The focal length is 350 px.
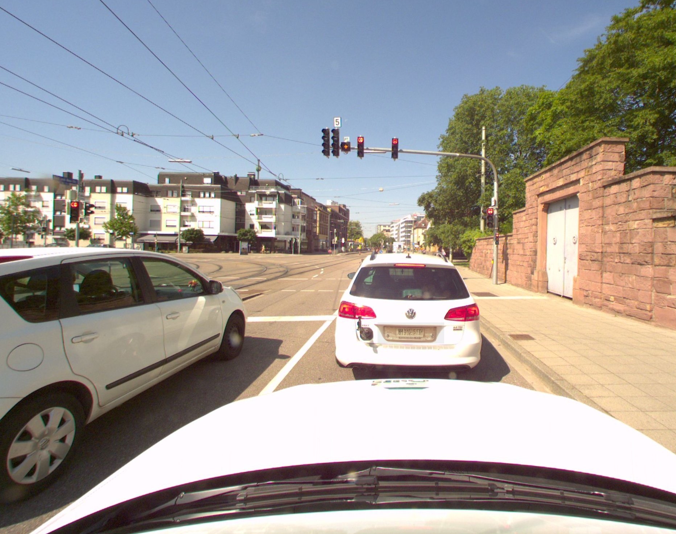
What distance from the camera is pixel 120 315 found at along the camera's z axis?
3265 millimetres

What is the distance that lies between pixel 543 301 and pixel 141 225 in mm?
75001

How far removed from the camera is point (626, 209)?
20.2 ft

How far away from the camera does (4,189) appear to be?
2810 inches

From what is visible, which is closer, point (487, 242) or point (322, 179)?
point (487, 242)

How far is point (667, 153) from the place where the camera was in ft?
33.3

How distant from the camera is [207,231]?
6976 cm

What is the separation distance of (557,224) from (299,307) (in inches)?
313

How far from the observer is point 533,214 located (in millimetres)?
10920

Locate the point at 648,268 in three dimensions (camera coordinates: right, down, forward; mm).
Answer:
(5679, 46, 5602)

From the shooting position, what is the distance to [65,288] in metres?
2.86

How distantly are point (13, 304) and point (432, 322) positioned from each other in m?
3.20

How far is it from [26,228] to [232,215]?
97.1 ft

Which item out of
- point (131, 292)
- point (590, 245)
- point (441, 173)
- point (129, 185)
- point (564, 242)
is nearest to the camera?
point (131, 292)

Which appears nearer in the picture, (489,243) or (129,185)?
(489,243)

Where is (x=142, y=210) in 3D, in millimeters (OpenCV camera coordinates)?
(-34997, -10508, 70929)

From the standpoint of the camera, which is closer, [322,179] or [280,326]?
[280,326]

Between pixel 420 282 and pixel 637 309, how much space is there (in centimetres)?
521

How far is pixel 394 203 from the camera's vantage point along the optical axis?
56.9 metres

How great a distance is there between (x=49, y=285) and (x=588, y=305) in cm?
923

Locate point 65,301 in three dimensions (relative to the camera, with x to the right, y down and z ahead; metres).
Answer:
(-1.83, 0.22, 2.79)

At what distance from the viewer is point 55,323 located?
2.77 m

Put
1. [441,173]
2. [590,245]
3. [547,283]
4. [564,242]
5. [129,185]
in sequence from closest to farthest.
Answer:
[590,245], [564,242], [547,283], [441,173], [129,185]
